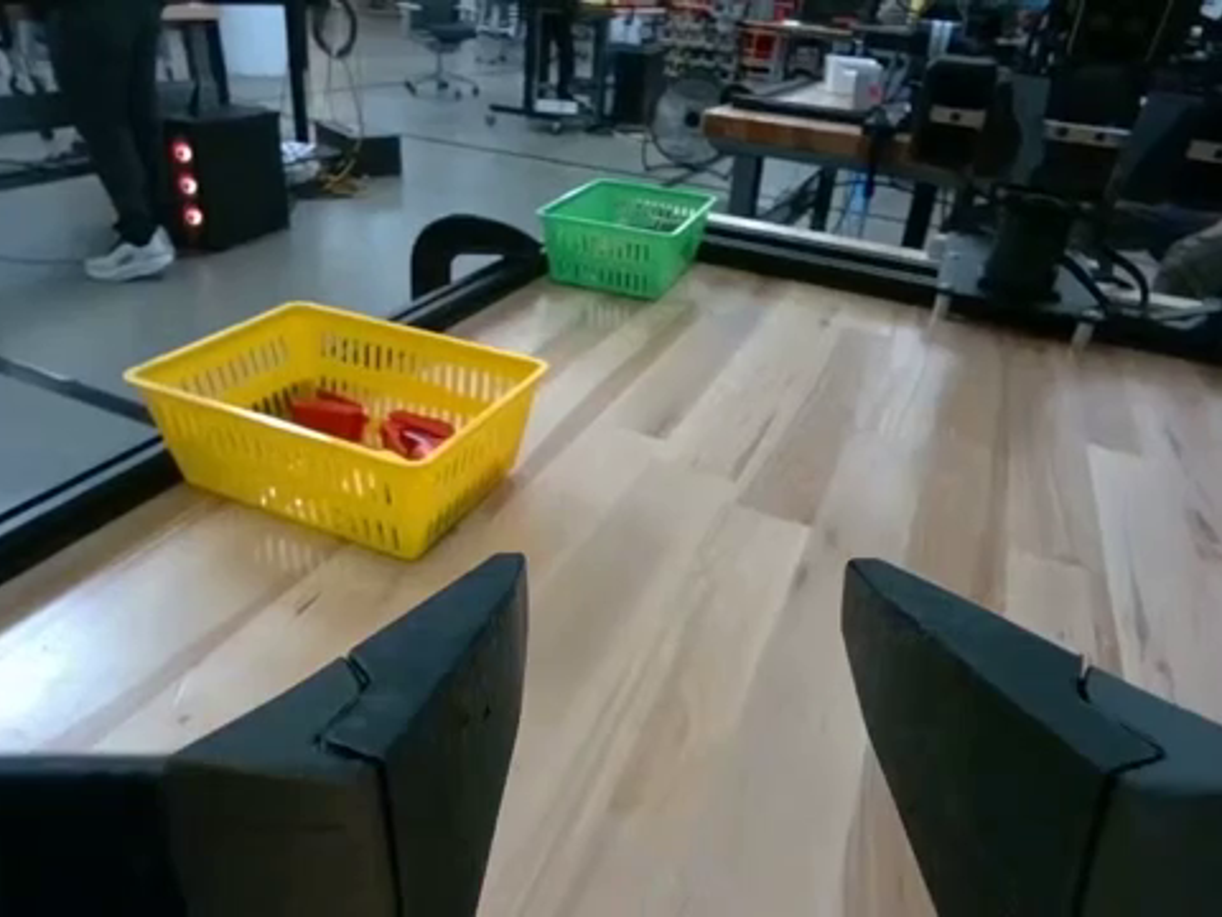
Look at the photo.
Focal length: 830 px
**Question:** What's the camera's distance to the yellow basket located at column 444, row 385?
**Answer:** 42.0 cm

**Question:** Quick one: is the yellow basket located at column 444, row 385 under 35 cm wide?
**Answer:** yes

